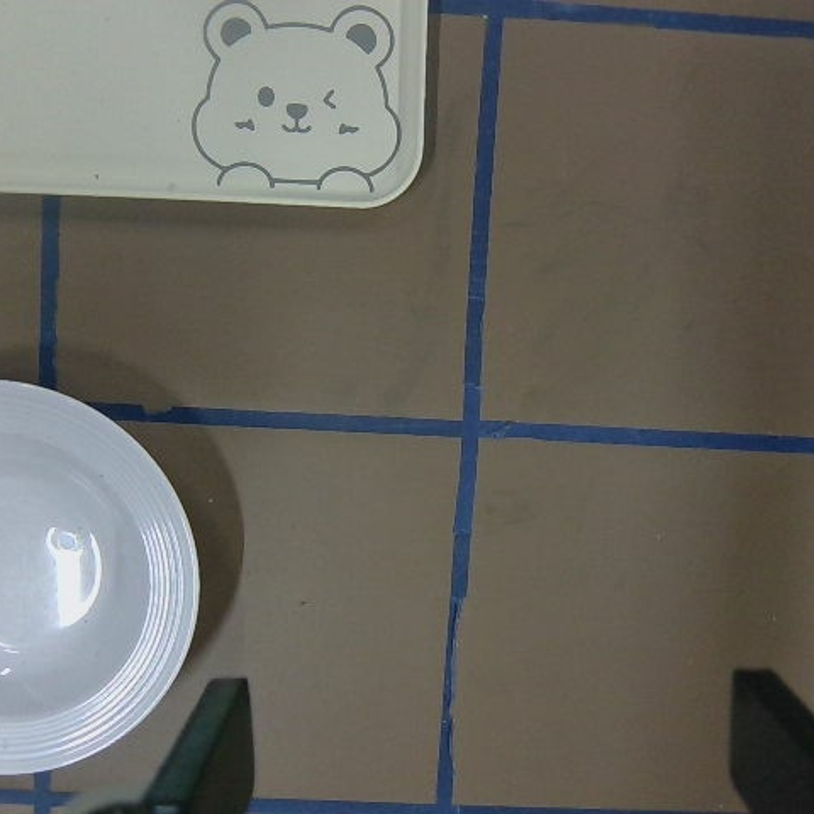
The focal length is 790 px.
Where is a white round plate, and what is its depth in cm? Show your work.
Position in the image: (27, 579)
Opposite edges: (40, 389), (40, 770)
Apparent span = 770 - 389 = 381 px
Actual span ≈ 21.8 cm
Depth = focal length * actual span / apparent span = 790 * 21.8 / 381 = 45.2 cm
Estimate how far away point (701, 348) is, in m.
0.464
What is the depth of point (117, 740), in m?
0.449
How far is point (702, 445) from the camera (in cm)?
47.0
